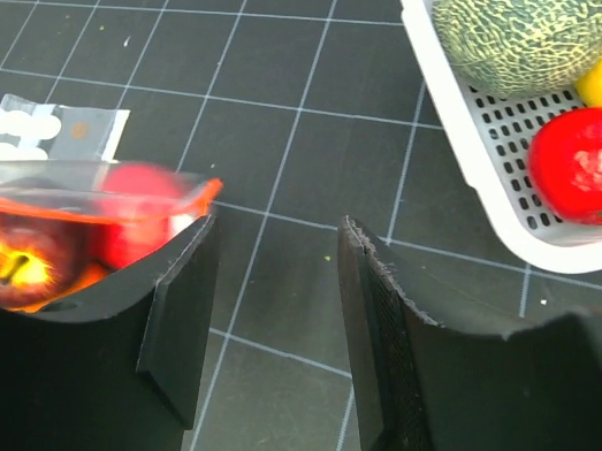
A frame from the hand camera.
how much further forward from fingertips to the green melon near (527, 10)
0.165 metres
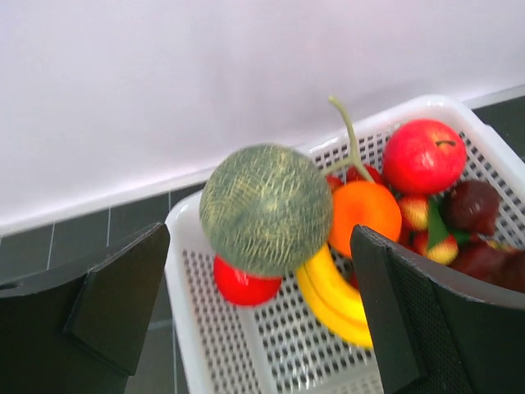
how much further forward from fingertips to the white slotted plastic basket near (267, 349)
0.020 metres
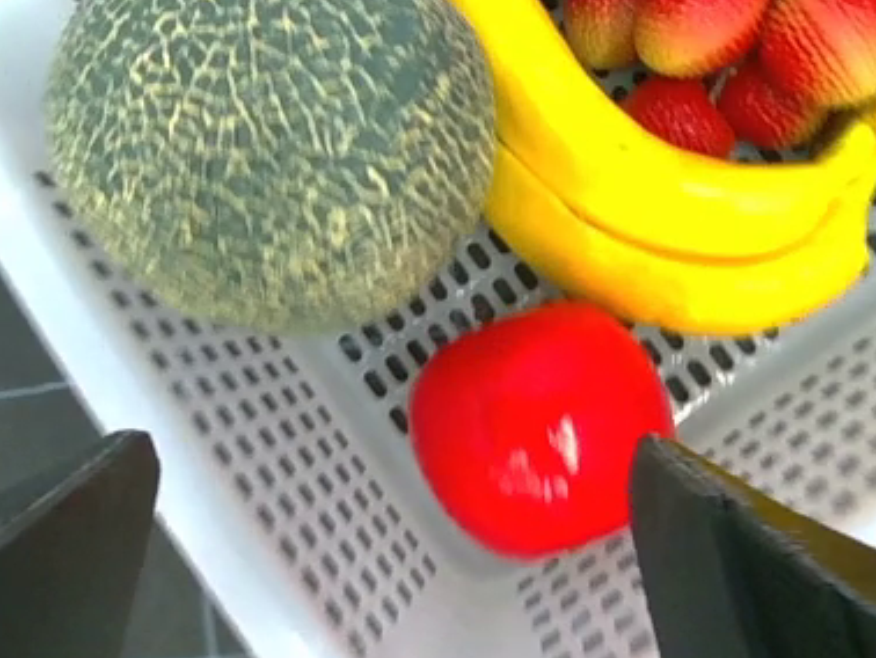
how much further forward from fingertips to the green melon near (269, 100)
0.084 metres
